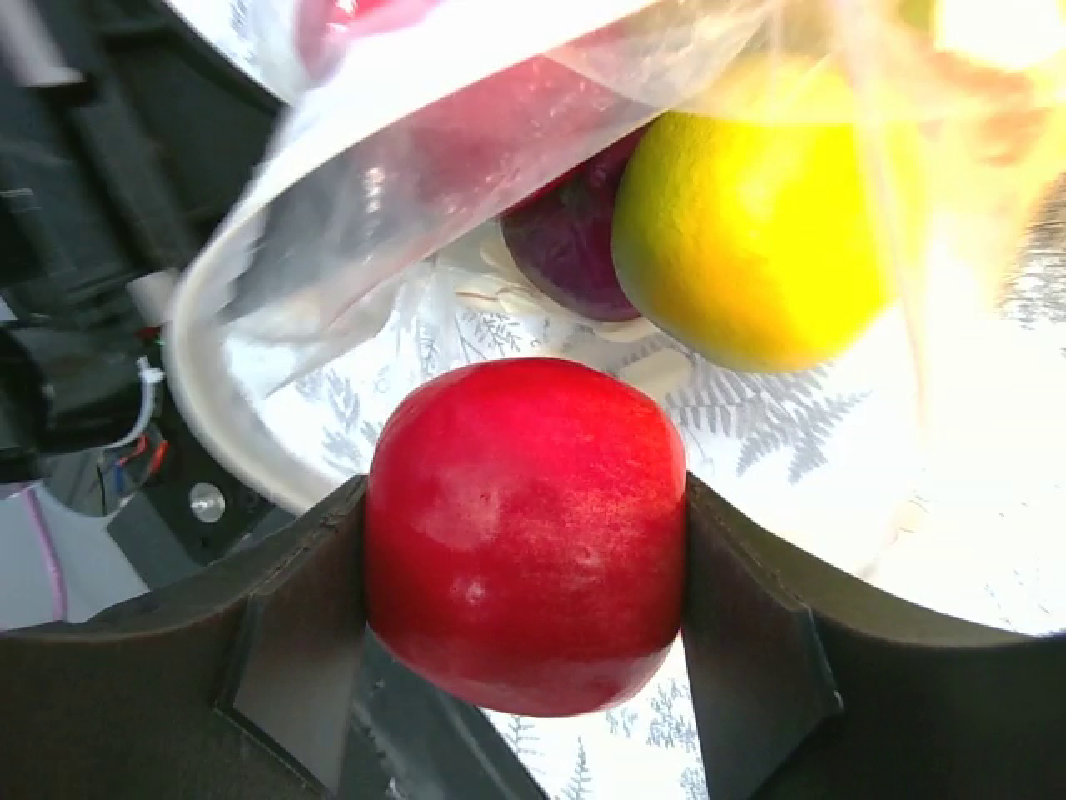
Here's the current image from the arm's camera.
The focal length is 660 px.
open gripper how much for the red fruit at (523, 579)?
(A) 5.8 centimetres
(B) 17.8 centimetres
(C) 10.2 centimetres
A

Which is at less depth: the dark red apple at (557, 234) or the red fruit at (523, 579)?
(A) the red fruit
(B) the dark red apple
A

